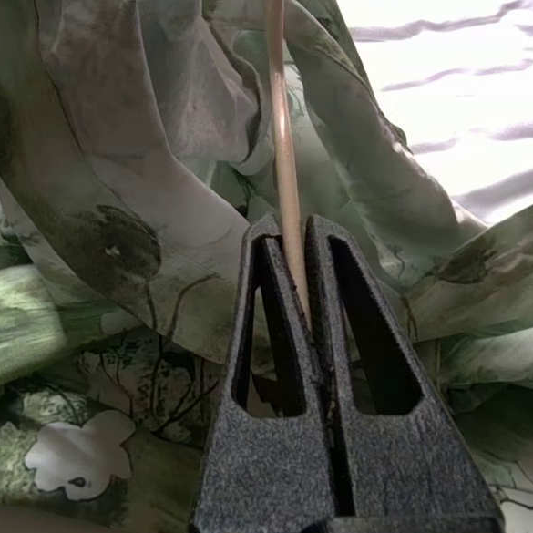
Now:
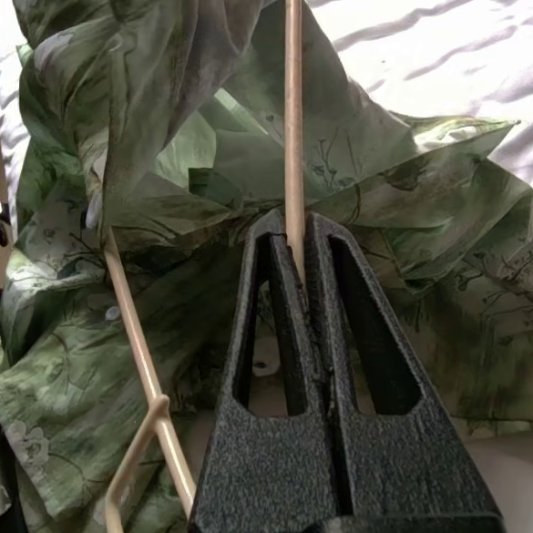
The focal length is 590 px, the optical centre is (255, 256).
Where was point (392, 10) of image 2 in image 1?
[392, 17]
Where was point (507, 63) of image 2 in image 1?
[512, 98]
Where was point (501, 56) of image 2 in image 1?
[507, 88]
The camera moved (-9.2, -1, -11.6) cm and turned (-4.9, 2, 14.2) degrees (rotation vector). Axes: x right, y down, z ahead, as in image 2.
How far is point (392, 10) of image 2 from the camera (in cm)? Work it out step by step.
Match in image 1: (392, 17)
Lens distortion: small
With the camera's turn undone = (392, 17) rotated by (4.9, -2, -14.2) degrees = (305, -67)
Parallax in x = 305 - 392 = -87 px
Pixels from centre = 305 - 255 = 50 px
Depth = (focal length × move right - pixels from centre × move ahead) / parallax = (590 × (-9.2) - 50 × (-11.6)) / (-87) = (-5428 - (-580)) / (-87) = -4848 / (-87) = 55.7 cm
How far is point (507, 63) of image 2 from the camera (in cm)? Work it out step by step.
Match in image 1: (512, 98)
Lens distortion: small
With the camera's turn undone = (512, 98) rotated by (4.9, -2, -14.2) degrees = (442, -12)
Parallax in y = -12 - 63 = -75 px
Pixels from centre = -12 - 256 = -268 px
Depth = (focal length × move down - pixels from centre × move ahead) / parallax = (590 × (-1) - (-268) × (-11.6)) / (-75) = (-590 - 3108.8) / (-75) = -3698.8 / (-75) = 49.3 cm
